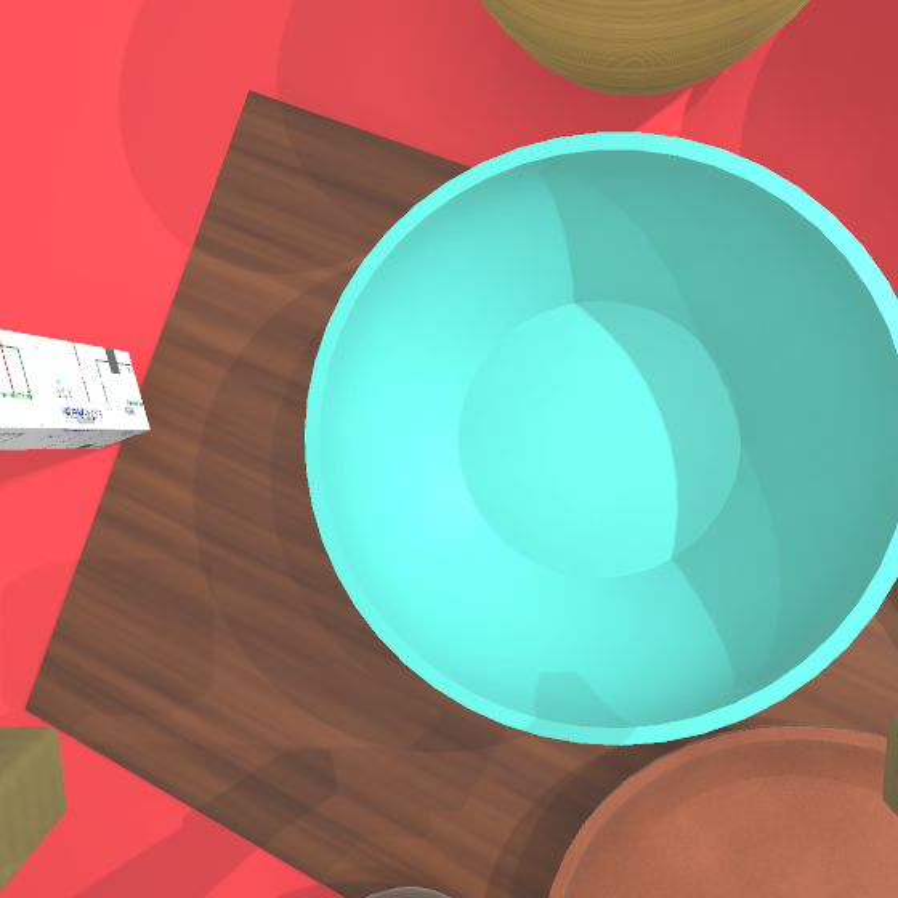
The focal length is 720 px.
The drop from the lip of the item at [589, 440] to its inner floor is 4 cm.
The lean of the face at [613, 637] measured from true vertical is 40 deg.
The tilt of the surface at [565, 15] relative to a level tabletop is 87 deg.
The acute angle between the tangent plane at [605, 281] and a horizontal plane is 42 deg.
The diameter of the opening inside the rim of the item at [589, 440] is 13 cm.
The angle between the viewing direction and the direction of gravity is 13 deg.
